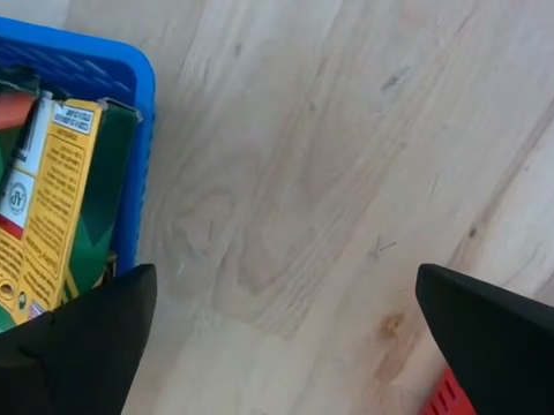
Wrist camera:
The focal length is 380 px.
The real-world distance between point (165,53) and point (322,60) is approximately 0.061 meters.
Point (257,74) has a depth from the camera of 0.147 meters.
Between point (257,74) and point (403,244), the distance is 0.098 meters.
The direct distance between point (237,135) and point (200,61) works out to 0.032 meters.
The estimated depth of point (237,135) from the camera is 0.153 meters.
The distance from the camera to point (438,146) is 0.160 meters.
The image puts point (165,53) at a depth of 0.142 meters.
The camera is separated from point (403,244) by 0.172 meters.
